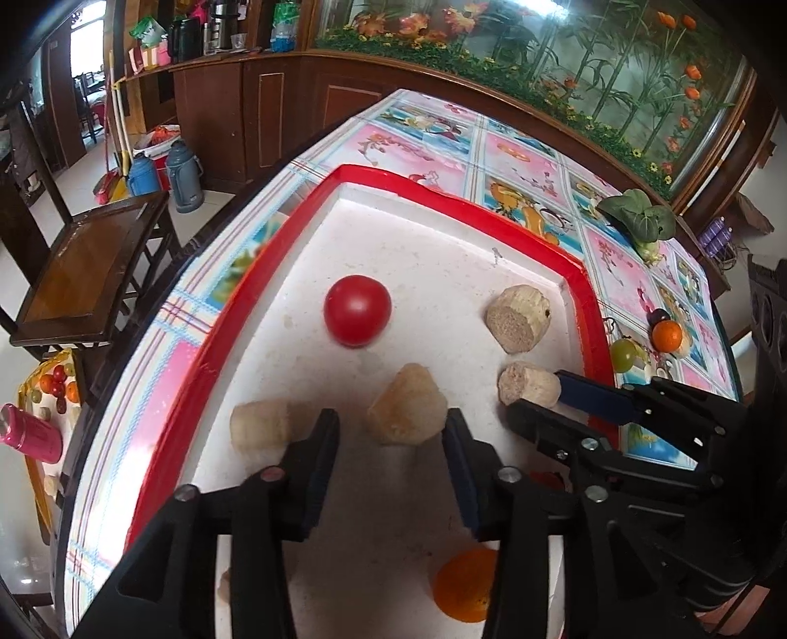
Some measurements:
closer to camera: the orange fruit or the red-rimmed white tray?
The orange fruit
Quick one: is the red tomato under 0.7 inches wide? Reply YES or NO.
NO
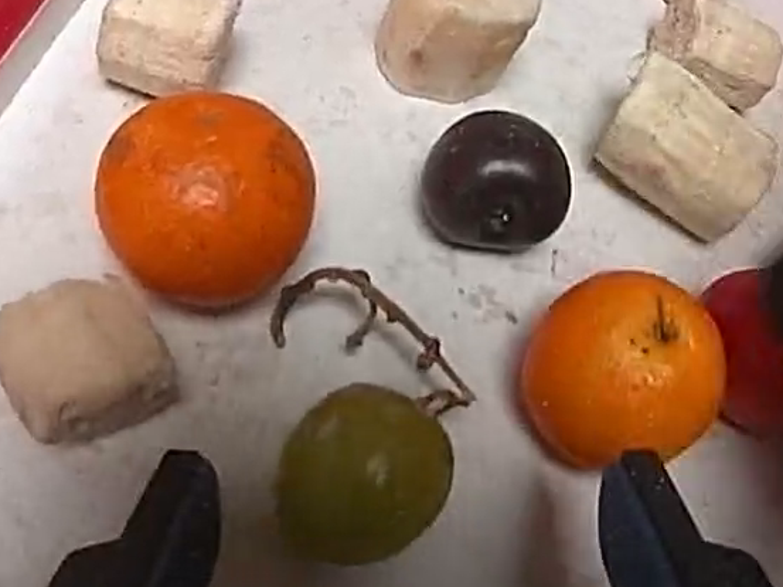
closer to camera: the dark plum or the green fruit?
The green fruit
Quick one: is the dark plum under 0.65 inches wide? Reply YES or NO.
NO
